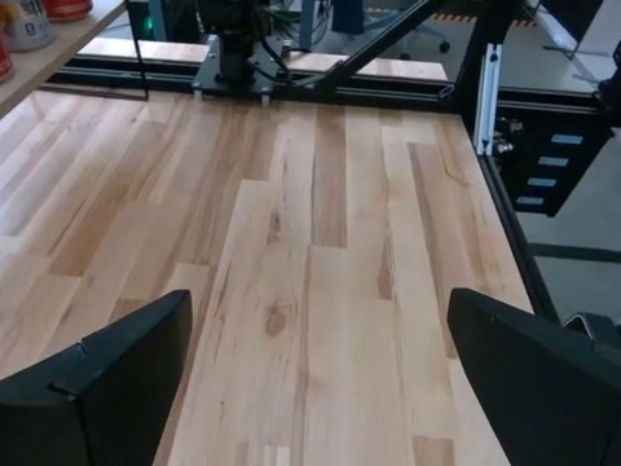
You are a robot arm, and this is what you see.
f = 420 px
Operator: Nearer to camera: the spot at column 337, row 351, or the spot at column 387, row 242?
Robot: the spot at column 337, row 351
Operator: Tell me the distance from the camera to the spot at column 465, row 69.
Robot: about 64 centimetres
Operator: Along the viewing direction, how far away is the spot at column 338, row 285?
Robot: about 43 centimetres
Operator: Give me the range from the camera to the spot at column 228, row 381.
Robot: about 35 centimetres
